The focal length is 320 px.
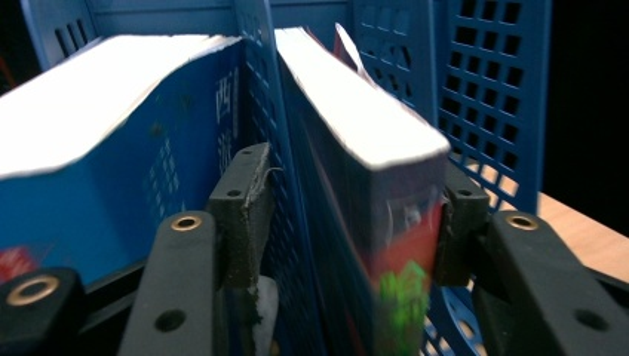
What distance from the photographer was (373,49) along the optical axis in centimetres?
21.2

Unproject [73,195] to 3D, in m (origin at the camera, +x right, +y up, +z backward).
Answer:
(-0.041, -0.003, -0.055)

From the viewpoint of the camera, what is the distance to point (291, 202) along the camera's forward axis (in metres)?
0.16

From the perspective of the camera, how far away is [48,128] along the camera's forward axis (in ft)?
0.21

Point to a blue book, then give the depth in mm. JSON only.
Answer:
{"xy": [112, 149], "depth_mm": 63}

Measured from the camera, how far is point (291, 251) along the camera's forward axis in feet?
0.61

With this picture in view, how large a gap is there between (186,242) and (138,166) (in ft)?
0.08

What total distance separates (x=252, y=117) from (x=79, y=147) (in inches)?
6.25

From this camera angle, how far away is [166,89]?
9.9 centimetres

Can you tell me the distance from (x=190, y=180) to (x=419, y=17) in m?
0.14

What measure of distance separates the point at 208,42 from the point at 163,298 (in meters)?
0.16

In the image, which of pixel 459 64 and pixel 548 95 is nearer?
pixel 459 64

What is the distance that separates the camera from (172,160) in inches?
4.00

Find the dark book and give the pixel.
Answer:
(371,184)

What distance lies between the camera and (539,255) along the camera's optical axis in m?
0.06

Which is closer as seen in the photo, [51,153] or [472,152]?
[51,153]

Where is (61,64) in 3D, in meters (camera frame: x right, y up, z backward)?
(-0.094, 0.042, -0.118)

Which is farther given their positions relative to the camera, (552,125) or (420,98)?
(552,125)

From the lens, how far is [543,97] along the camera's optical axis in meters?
0.20
